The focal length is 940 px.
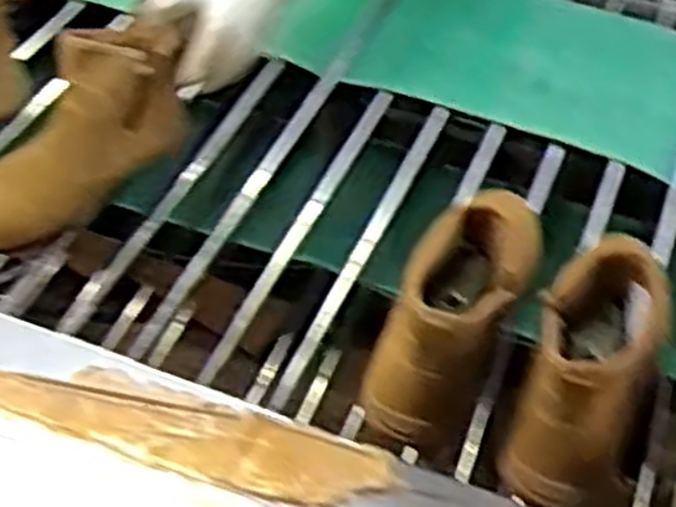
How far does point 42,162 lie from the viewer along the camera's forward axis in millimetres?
895

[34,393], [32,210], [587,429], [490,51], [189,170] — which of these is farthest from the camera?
[490,51]

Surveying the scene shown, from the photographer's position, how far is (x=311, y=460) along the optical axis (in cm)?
73.9

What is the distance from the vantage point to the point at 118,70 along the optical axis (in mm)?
869

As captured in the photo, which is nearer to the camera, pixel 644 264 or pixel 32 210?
pixel 644 264

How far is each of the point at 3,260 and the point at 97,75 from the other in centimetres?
19.0

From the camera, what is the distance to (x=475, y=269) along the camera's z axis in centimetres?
75.8

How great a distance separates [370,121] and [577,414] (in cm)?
48.8

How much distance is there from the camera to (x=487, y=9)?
118.4cm

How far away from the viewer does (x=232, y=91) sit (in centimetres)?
103.7

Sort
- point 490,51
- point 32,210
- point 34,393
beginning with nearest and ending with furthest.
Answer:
point 34,393, point 32,210, point 490,51

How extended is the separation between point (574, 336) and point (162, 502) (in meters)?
0.341

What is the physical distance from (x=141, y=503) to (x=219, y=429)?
8.3 cm

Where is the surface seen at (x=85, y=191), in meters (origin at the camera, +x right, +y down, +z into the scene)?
(-0.232, -0.056, 0.872)

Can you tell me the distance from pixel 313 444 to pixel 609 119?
0.587 meters

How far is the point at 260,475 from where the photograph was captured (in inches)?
28.80

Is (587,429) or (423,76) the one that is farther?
(423,76)

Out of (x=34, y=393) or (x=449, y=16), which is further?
(x=449, y=16)

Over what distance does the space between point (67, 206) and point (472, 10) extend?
1.886 ft

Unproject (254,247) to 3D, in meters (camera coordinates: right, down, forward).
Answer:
(-0.116, -0.008, 1.303)

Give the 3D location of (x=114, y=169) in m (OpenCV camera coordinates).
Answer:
(-0.207, -0.078, 0.882)

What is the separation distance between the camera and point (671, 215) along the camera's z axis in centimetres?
99.1

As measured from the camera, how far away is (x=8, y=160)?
0.918 metres
